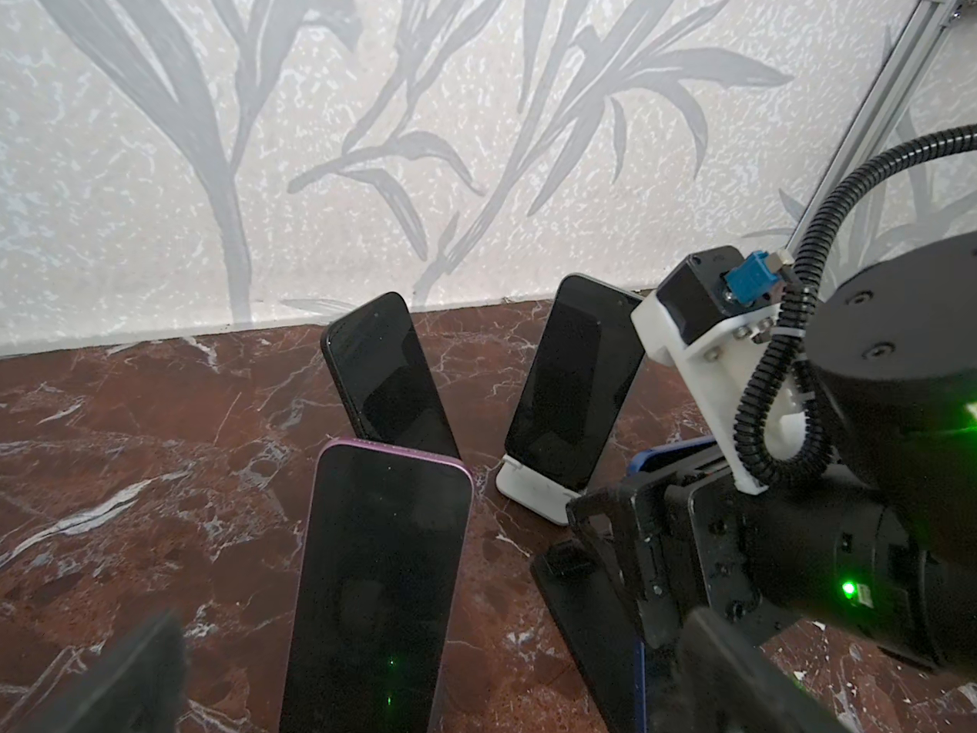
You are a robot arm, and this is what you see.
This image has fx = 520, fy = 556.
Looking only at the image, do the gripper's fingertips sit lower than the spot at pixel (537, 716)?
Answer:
No
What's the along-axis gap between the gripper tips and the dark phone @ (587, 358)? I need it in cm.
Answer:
26.6 cm
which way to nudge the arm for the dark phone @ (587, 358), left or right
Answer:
Right
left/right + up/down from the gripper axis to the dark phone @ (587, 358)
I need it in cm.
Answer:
Right 11.1 cm, then down 8.9 cm
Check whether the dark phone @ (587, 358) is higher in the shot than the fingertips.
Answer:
Yes
